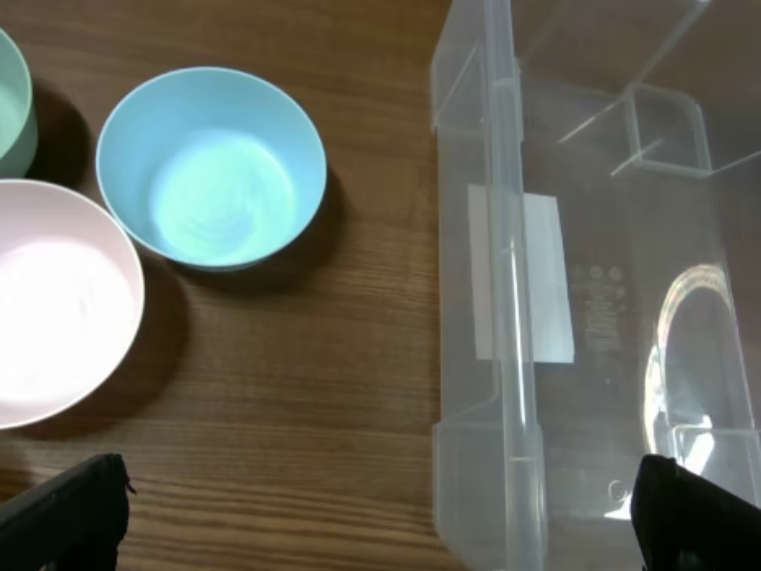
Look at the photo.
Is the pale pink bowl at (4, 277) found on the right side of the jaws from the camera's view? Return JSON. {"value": false}
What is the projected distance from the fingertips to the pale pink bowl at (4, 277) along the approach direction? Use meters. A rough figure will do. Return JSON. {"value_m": 0.18}
